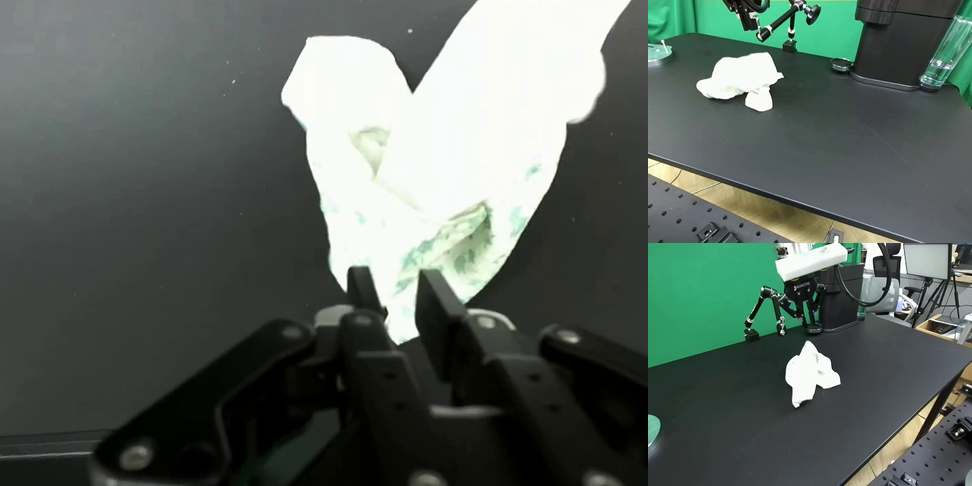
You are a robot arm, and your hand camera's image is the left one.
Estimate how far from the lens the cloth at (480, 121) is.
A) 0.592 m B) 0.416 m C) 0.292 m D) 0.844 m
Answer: C
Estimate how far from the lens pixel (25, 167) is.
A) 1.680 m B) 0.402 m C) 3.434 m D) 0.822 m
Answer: B
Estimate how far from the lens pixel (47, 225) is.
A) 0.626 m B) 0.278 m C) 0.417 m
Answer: C
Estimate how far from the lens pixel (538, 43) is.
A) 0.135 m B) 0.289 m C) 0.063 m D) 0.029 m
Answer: B
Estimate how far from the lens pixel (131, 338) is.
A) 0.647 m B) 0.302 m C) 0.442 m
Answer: C
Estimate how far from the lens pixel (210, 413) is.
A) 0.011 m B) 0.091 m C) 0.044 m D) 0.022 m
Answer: B
